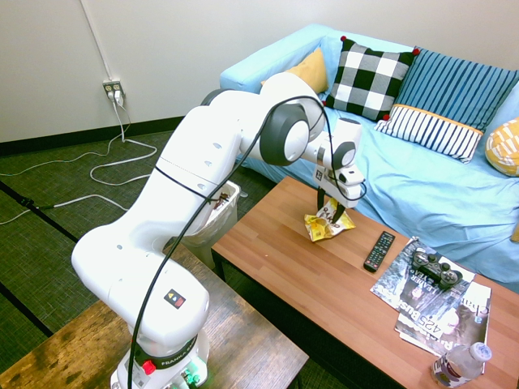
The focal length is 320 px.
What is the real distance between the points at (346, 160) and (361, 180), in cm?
11.3
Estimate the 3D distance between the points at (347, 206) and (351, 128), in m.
0.24
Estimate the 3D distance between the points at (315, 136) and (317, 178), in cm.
43.5
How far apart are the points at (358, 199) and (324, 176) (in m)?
0.14
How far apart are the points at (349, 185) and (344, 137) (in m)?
0.15
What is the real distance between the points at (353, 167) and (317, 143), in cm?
17.4
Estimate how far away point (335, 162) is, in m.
0.86
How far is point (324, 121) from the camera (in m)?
0.66
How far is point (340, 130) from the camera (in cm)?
88.3
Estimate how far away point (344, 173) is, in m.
0.95
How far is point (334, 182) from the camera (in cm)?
101.3
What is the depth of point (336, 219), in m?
1.05
